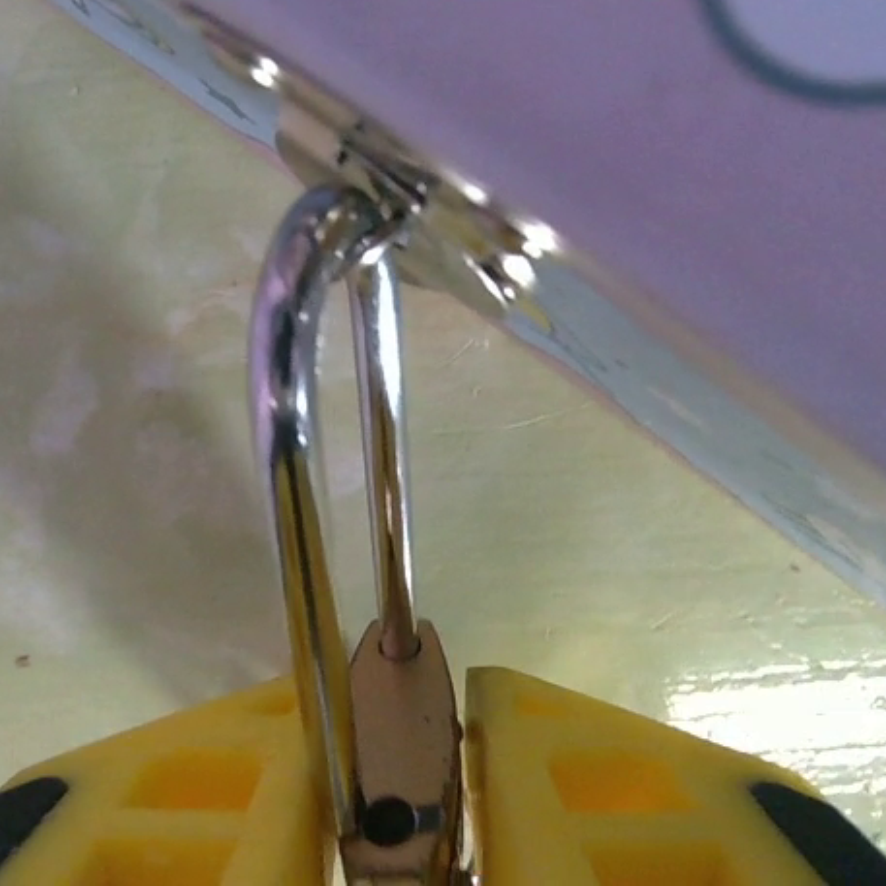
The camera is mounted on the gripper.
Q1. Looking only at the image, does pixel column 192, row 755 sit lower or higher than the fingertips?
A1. In the image, pixel column 192, row 755 appears lower than the fingertips.

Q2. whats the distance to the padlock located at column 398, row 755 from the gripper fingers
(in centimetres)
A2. Around 2.2 cm to the padlock located at column 398, row 755.

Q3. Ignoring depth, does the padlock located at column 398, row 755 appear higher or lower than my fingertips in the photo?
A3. The padlock located at column 398, row 755 is lower in the photo.

